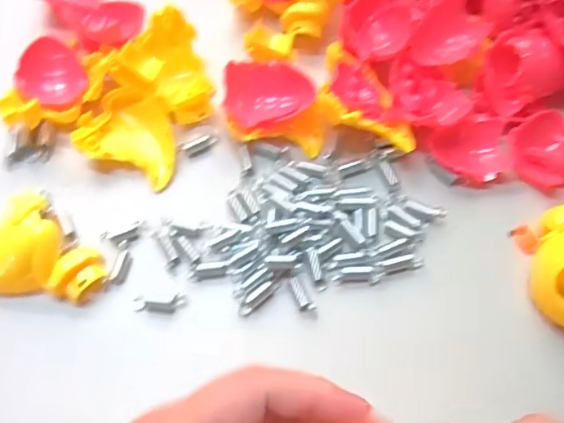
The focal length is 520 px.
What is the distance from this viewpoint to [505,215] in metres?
0.304

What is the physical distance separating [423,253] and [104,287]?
6.90 inches

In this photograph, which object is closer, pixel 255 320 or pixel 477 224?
pixel 255 320

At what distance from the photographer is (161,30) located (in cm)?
30.2

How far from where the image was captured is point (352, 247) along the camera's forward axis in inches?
11.34

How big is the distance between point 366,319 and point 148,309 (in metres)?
0.116

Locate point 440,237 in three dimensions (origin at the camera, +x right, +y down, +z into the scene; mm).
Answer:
(89, 15, 297)

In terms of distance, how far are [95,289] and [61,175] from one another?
7.5cm

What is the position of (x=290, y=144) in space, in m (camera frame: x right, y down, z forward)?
(0.005, -0.039, 0.304)

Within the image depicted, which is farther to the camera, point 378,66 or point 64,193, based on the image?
point 378,66

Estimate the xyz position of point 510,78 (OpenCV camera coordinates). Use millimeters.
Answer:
(132, -77, 307)

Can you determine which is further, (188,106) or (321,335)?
(188,106)

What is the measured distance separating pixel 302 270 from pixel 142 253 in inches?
3.47

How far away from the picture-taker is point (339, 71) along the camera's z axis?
12.35 inches

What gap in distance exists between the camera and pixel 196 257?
278 millimetres

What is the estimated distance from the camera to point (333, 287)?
0.282 meters

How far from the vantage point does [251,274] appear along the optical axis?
0.276m

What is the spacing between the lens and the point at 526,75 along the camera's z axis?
0.307 m

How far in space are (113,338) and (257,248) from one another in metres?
0.089

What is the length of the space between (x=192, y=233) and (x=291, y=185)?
6.3 cm

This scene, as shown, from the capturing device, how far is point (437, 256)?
0.292 m
